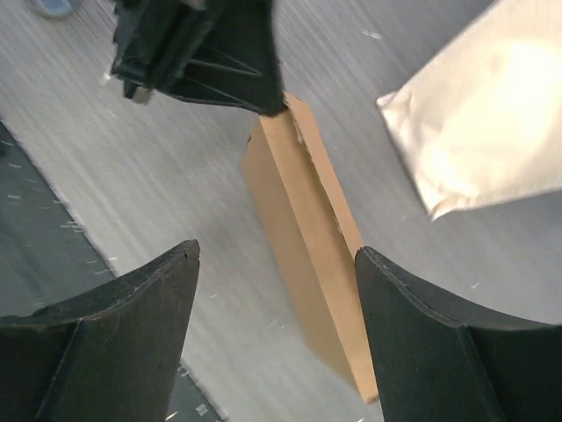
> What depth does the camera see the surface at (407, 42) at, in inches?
About 15.8in.
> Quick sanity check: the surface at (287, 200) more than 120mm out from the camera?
Yes.
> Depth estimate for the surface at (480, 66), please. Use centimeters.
About 27.8cm.
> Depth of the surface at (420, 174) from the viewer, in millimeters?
About 358mm.
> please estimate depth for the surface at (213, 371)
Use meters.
About 0.323m.
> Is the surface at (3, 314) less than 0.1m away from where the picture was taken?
No.
